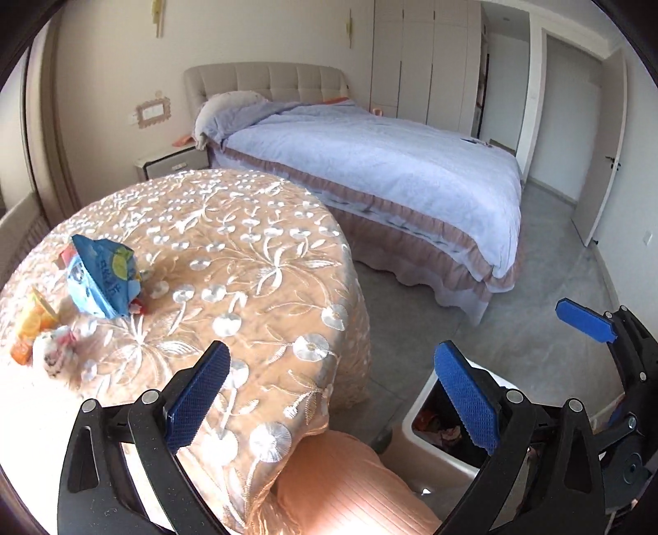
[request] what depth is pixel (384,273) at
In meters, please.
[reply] Somewhere near 1.073 m.
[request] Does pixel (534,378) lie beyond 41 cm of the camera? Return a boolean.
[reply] true
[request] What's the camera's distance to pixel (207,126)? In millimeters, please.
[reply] Roughly 1272 mm.
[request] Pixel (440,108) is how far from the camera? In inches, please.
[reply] Somewhere near 96.2 in.
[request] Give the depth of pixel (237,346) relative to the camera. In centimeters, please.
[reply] The depth is 17.3 cm.
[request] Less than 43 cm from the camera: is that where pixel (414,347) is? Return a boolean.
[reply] false
